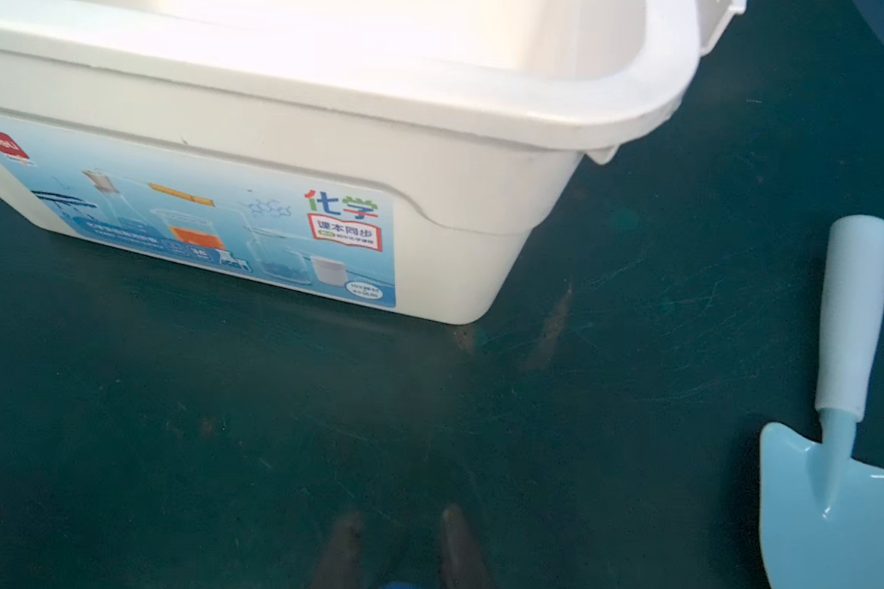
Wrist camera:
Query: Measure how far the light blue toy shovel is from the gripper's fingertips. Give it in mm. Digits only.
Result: 241
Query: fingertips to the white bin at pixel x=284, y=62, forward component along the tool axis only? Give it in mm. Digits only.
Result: 61
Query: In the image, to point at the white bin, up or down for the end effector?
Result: up
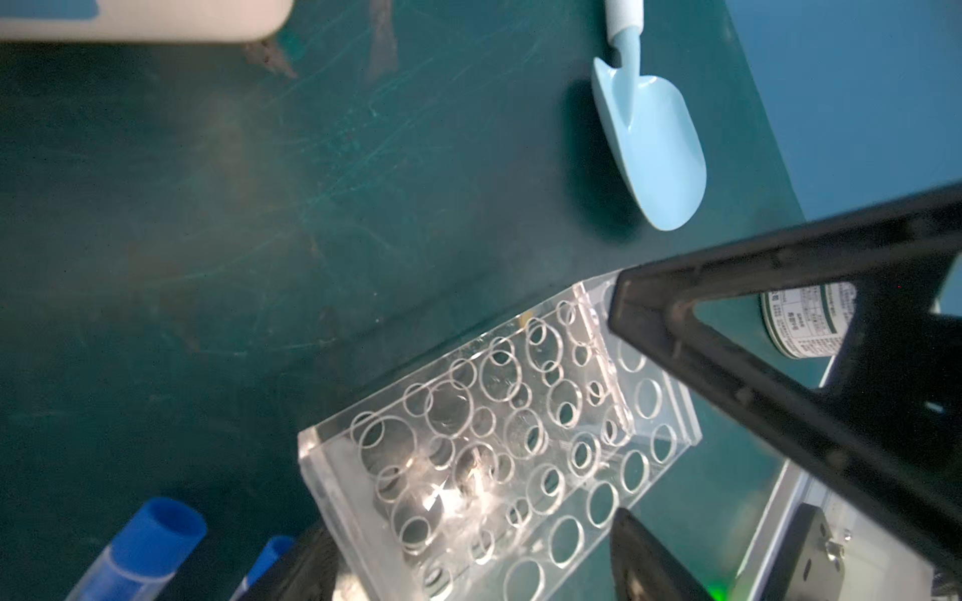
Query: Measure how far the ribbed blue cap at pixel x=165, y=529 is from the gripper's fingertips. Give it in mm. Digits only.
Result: 75
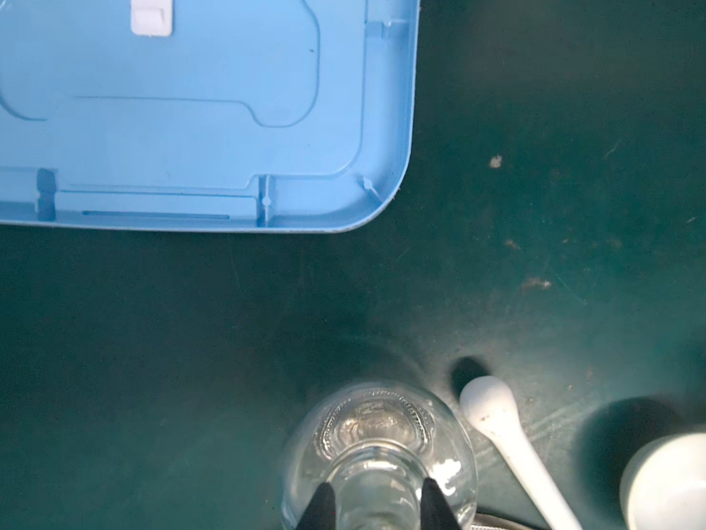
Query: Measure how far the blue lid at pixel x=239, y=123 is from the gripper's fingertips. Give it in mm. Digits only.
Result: 153
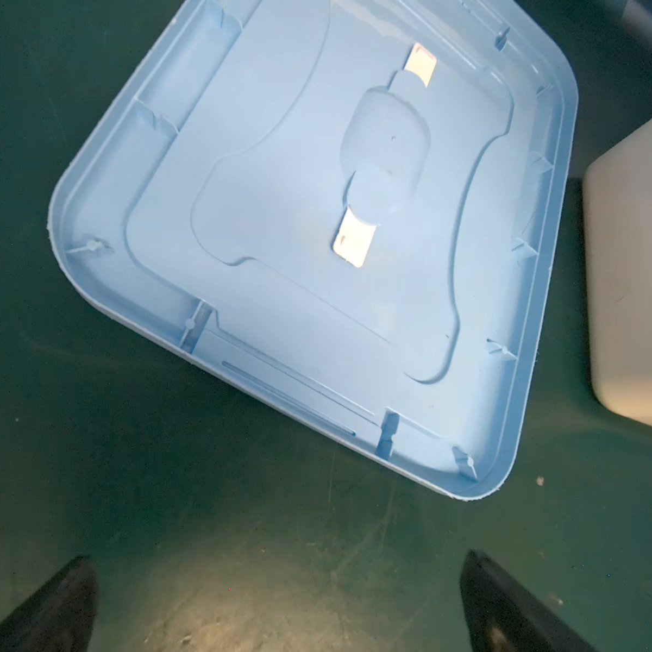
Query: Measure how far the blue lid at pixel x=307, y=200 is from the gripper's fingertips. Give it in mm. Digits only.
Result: 157
